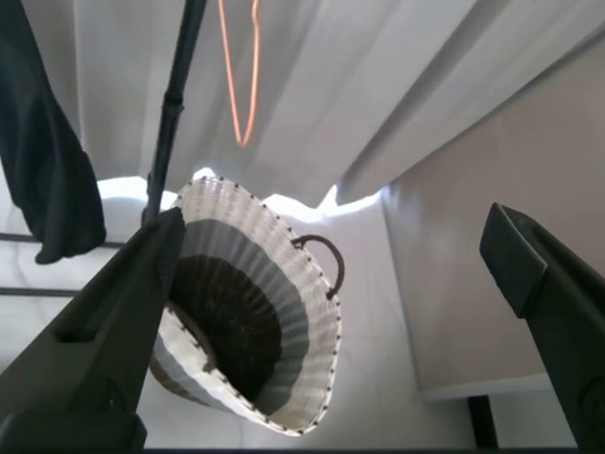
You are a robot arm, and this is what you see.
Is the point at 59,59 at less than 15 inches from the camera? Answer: No.
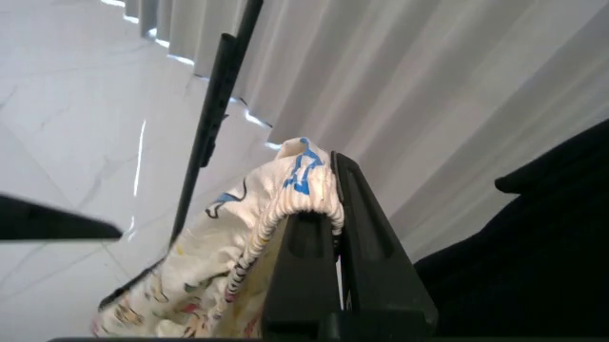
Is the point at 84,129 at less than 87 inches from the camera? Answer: Yes.
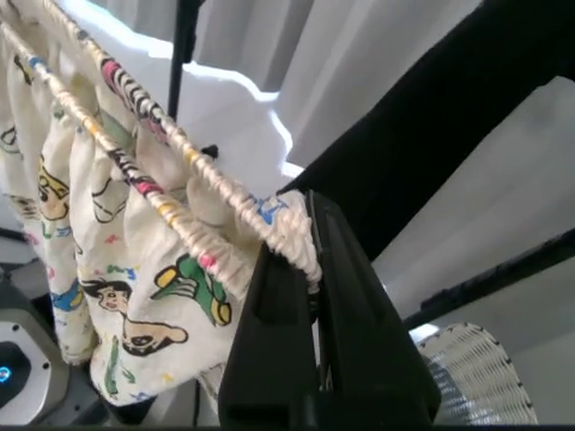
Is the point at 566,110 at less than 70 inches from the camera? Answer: Yes.
